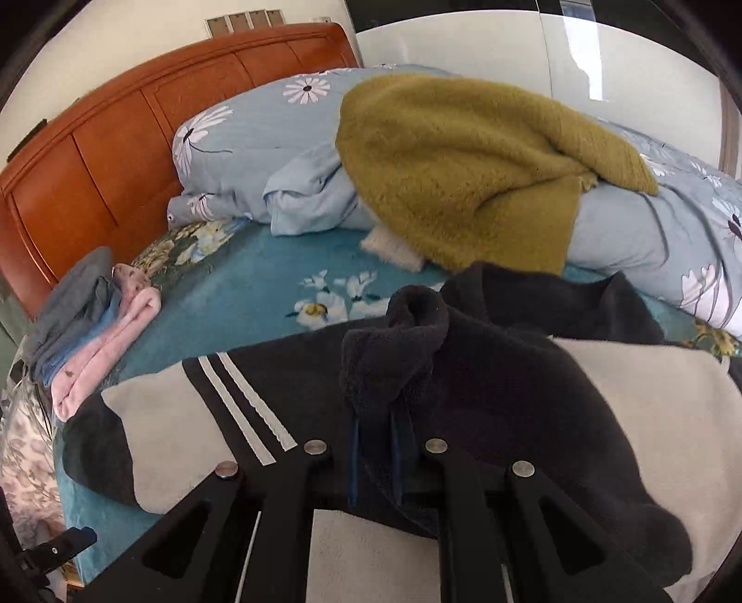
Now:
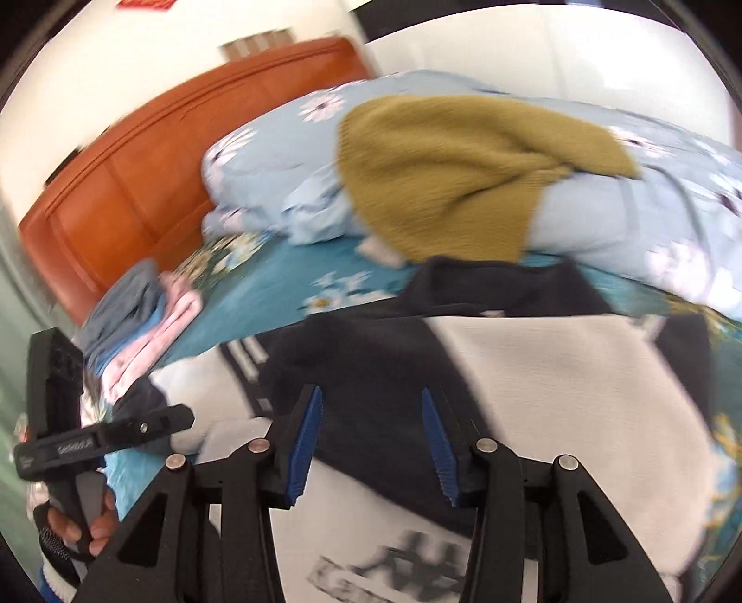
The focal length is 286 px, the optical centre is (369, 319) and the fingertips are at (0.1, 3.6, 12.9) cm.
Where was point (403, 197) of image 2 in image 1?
[426, 186]
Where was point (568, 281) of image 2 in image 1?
[631, 302]
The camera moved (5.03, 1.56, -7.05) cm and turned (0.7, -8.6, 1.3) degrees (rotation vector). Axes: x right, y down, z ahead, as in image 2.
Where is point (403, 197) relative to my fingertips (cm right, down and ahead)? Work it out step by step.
Same point in image 1: (426, 186)
Lens distortion: small
Corrected for the turn = (426, 186) rotated by (-0.7, 8.6, -1.3) degrees = (469, 183)
Shift in x = 469 − 403 = 66 px
Pixels from centre = 469 − 369 = 100 px
Depth = (focal length × move right − pixels from centre × move ahead) / shift = (286 × 5.03 − 100 × (-7.05)) / 66 = (1438.58 − (-705)) / 66 = 2143.58 / 66 = 32.5 cm
Right of the camera ≈ 4.1 cm
Down from the camera ≈ -14.9 cm
Offset = (right, down, depth) − fingertips = (4.1, -14.9, 32.5) − (0.1, 3.6, 12.9) = (4.0, -18.5, 19.6) cm
Between the fingers? no
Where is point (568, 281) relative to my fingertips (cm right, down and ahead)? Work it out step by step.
Same point in image 1: (631, 302)
Lens distortion: too large to triangulate
Depth ≈ 18.4 cm
Right of the camera ≈ 15.6 cm
Down from the camera ≈ -3.0 cm
Offset = (right, down, depth) − fingertips = (15.6, -3.0, 18.4) − (0.1, 3.6, 12.9) = (15.5, -6.6, 5.5) cm
Between the fingers? no
